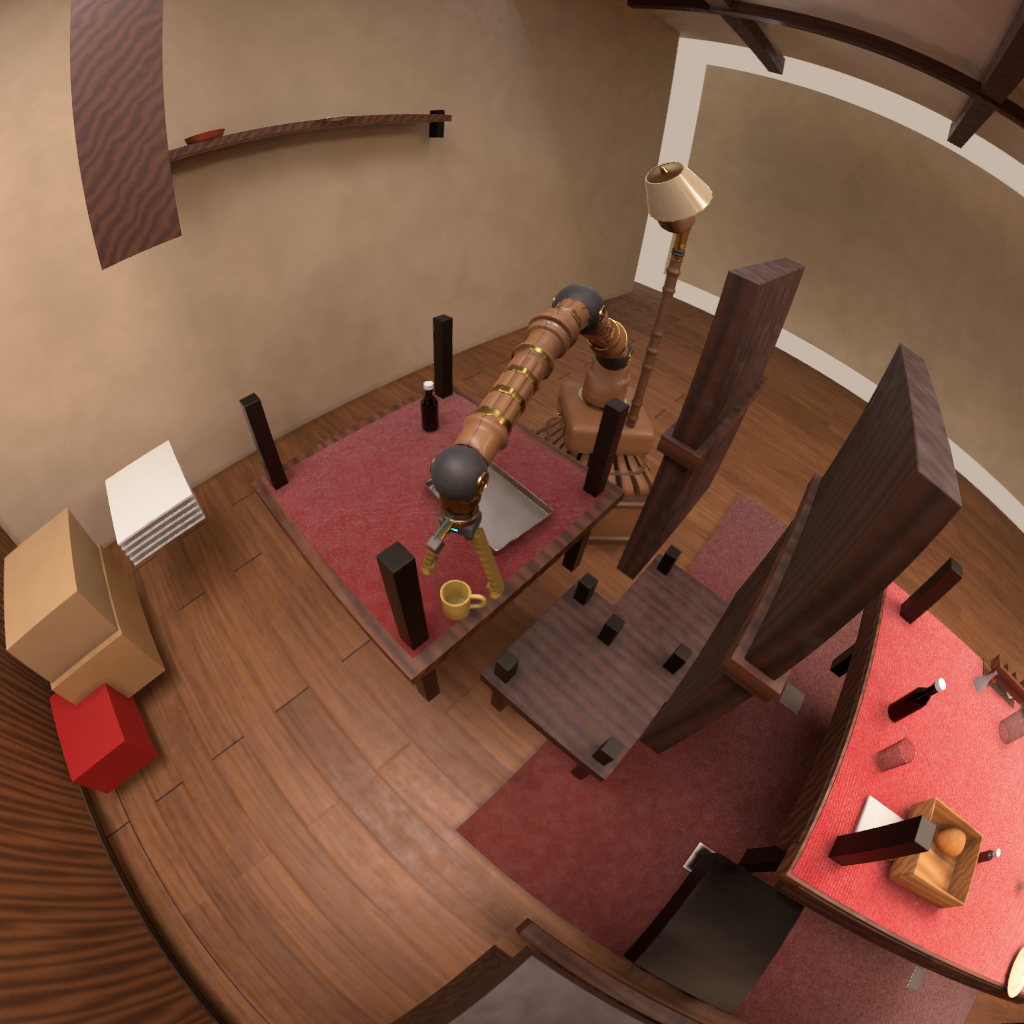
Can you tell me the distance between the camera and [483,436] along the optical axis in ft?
2.373

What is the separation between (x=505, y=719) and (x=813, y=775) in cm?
110.8

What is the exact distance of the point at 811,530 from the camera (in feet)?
1.726

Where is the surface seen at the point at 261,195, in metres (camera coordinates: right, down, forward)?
(-1.247, -1.575, 1.553)

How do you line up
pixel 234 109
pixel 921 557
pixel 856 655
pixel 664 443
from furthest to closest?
pixel 921 557
pixel 234 109
pixel 856 655
pixel 664 443

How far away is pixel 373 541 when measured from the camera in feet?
3.766

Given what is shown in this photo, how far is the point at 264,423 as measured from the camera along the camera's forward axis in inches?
42.62

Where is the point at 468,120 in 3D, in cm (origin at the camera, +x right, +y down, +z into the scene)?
(-27.8, -250.5, 203.9)

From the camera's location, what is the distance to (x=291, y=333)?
220.5 cm

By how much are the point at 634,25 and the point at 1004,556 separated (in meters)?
6.101

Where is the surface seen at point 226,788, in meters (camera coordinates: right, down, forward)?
(-1.097, 1.062, 1.215)

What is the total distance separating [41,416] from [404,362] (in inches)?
95.24

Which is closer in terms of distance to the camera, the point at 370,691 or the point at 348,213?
the point at 370,691

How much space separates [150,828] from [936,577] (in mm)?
2965

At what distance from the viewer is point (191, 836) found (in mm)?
1043

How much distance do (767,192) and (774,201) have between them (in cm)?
15.0

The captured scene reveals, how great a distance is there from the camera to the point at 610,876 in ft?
3.774

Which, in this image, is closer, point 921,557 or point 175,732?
point 175,732

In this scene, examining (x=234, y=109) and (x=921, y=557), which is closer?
(x=234, y=109)

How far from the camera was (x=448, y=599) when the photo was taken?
1043 mm

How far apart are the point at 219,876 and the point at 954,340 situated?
7.663m

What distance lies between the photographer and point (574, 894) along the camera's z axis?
1105mm

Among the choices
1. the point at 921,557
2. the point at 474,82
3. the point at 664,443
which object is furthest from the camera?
the point at 921,557
